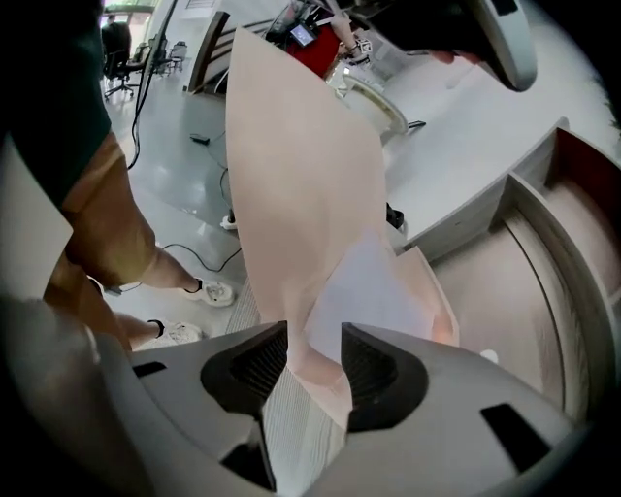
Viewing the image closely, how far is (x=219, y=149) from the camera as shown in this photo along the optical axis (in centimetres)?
62.8

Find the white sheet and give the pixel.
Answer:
[378,290]

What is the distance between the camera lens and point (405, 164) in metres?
0.717

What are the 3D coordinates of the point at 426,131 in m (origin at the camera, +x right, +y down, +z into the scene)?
(0.674, -0.717, 0.611)

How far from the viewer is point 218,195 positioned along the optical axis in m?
0.642

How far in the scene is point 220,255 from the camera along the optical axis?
2.121 ft

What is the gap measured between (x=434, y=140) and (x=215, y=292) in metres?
1.322

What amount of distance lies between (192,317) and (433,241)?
0.943 meters

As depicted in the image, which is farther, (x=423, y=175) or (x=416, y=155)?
(x=416, y=155)

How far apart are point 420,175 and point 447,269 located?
501mm

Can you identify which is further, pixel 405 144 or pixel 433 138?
pixel 405 144

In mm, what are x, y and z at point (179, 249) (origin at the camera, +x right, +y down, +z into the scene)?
(-677, 1, 580)

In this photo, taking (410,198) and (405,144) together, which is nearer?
(410,198)

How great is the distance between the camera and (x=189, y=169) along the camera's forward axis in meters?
0.573

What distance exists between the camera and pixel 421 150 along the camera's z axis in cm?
61.5

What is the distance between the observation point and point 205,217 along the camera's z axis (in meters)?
0.625

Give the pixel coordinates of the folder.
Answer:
(301, 195)

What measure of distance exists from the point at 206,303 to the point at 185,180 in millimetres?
633

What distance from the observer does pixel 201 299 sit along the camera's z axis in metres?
0.554
